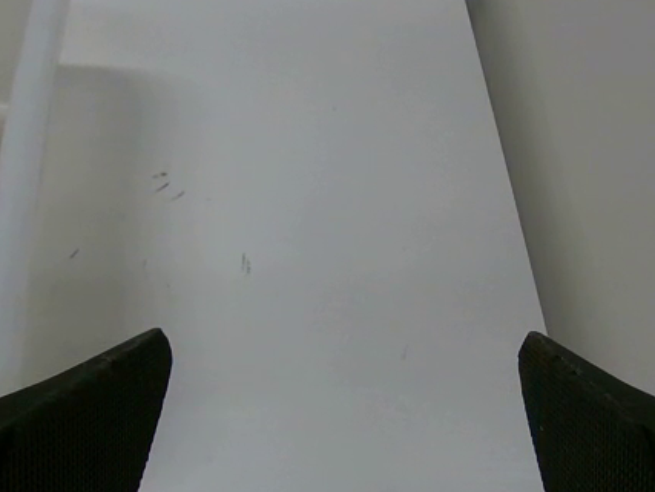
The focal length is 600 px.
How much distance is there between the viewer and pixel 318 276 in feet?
1.457

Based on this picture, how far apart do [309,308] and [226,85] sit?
0.208 meters

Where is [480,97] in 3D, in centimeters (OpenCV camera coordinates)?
(14.3, -13.8, 55.7)

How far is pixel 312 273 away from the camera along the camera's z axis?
1.459 feet

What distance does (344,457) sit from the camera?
0.387m

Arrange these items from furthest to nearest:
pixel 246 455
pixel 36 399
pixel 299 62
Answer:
pixel 299 62, pixel 246 455, pixel 36 399

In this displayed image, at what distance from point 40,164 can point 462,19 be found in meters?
0.443

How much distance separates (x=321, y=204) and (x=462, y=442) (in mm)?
205

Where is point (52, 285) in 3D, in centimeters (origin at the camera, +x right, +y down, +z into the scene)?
(-18.1, 2.7, 40.7)

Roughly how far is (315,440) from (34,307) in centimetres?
20.1

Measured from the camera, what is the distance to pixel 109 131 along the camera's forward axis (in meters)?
0.472

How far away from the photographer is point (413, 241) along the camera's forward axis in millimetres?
472

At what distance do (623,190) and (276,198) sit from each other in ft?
0.843

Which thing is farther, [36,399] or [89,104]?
[89,104]

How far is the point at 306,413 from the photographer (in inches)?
15.60

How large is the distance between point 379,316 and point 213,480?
158 millimetres

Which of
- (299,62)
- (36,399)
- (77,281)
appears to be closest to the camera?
(36,399)

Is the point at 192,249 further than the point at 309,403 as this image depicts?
Yes

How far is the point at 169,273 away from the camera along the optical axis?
425 mm

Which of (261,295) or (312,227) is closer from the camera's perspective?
(261,295)

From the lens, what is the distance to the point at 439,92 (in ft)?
1.807

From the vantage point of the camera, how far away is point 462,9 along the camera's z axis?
61.2 centimetres

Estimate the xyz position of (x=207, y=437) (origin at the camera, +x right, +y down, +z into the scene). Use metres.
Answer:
(-0.075, 0.121, 0.379)
